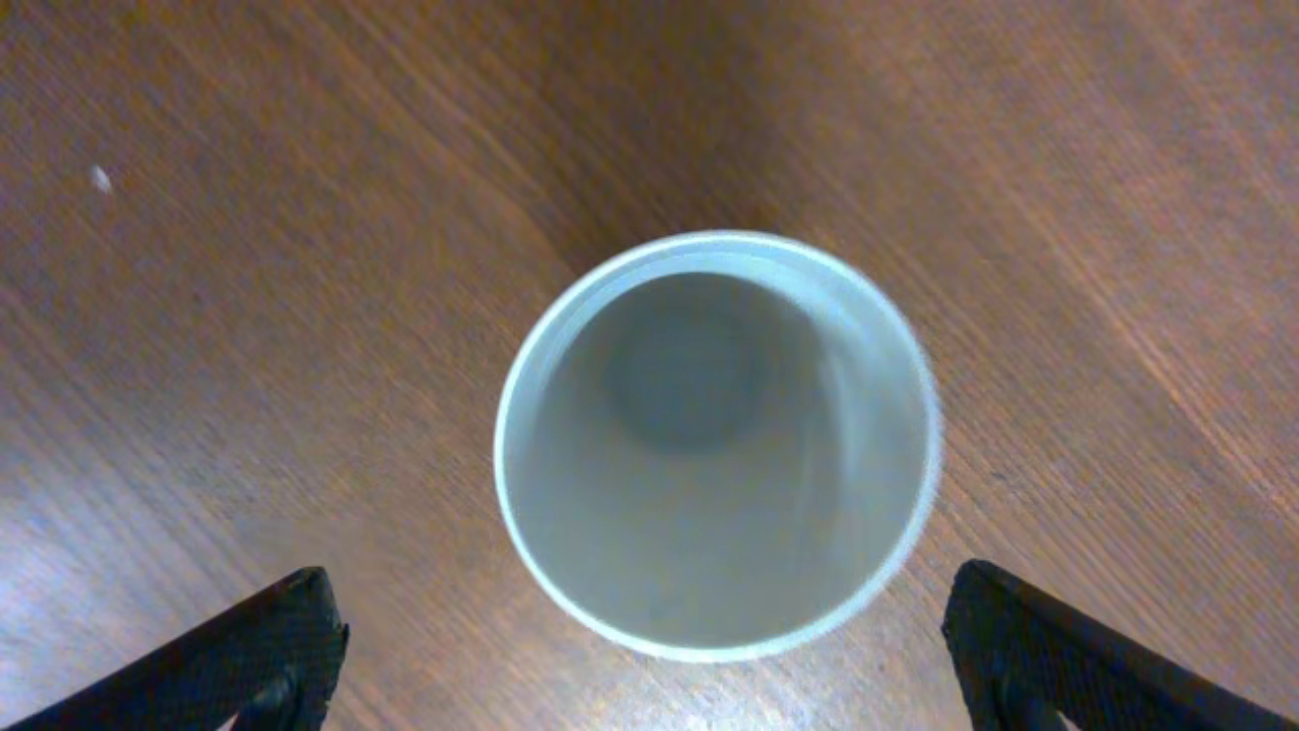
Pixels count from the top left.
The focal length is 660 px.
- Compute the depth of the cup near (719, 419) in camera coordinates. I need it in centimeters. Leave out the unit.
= 20.0
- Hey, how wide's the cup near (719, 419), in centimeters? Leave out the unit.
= 7.5
